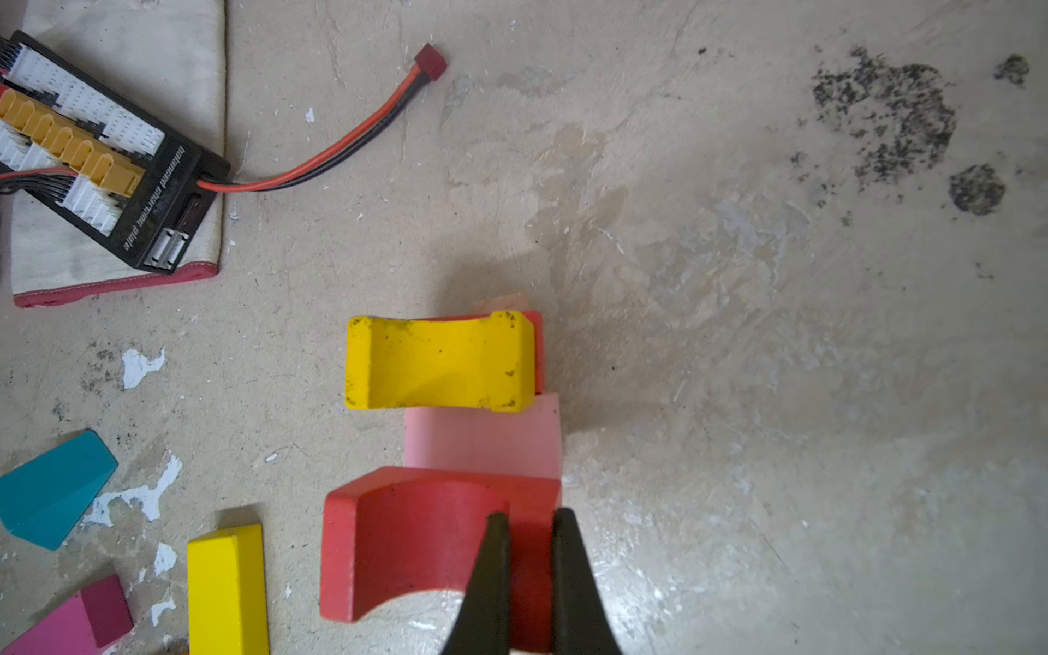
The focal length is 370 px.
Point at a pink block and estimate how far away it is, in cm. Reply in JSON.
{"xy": [467, 440], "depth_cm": 13.8}
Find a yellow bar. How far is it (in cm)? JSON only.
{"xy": [412, 362], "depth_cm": 13.1}
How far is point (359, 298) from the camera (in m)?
0.187
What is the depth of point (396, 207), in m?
0.189
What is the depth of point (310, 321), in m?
0.191
